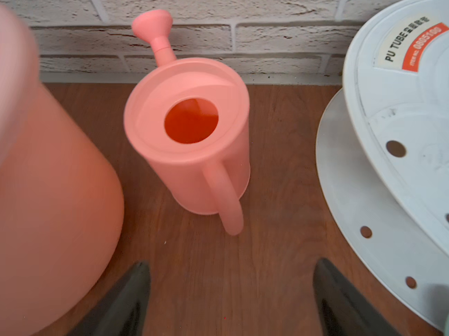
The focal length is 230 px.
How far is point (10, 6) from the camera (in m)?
0.313
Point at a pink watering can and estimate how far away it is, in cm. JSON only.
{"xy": [188, 104], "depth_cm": 18.7}
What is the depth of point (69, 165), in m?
0.163
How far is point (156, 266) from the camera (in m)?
0.228
